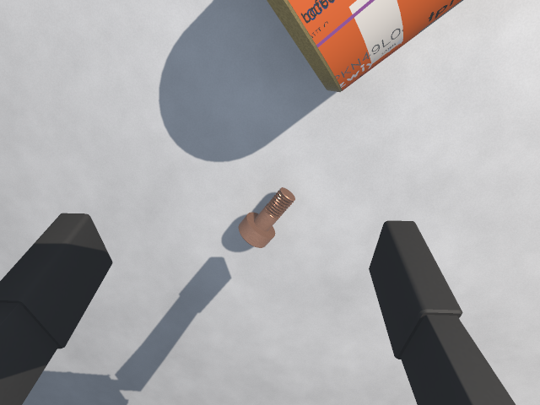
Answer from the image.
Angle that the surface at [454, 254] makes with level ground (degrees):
0
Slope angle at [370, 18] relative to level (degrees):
37
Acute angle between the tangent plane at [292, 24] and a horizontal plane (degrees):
46
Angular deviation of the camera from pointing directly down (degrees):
25
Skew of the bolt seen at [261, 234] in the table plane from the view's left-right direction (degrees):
53
